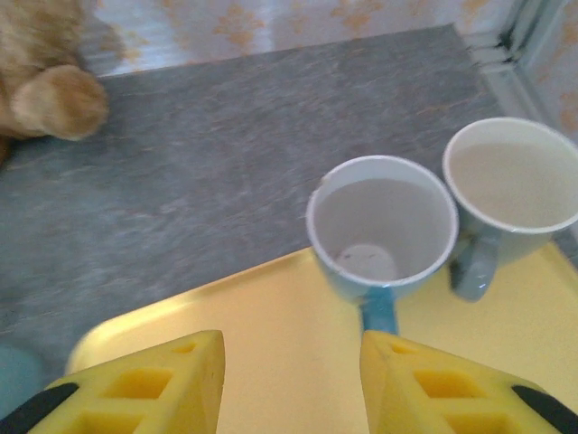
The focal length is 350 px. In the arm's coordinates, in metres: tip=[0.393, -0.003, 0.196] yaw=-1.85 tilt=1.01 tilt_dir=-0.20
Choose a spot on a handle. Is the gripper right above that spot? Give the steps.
Handle: at (472, 270)
Going straight down, the gripper lands at: (322, 398)
Offset right in the picture ≈ 0.090 m
Offset up in the picture ≈ 0.057 m
Picture right, in the arm's axes = (cos(yaw), sin(yaw)) = (cos(-1.85), sin(-1.85)) = (-0.276, -0.961)
Picture up, in the arm's axes = (-sin(yaw), cos(yaw)) = (0.961, -0.276)
Move = offset right * picture right + offset up * picture up = 0.090 * (-0.276, -0.961) + 0.057 * (0.961, -0.276) = (0.030, -0.102) m
Goal = tip + move = (0.393, -0.003) + (0.030, -0.102) = (0.423, -0.105) m
Distance to move = sqrt(0.030^2 + (-0.102)^2) = 0.106 m
Lined up (within 0.02 m)? 0.106 >= 0.02, so no
